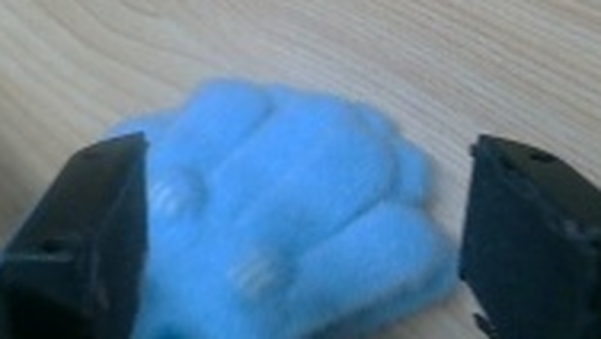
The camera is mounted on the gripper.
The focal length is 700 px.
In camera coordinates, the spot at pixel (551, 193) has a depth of 86 mm.
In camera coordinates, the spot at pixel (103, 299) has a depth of 73 mm.
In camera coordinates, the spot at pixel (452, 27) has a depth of 199 mm.
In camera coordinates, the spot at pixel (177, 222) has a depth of 166 mm.
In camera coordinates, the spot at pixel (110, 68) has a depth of 209 mm.
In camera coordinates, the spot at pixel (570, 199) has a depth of 85 mm.
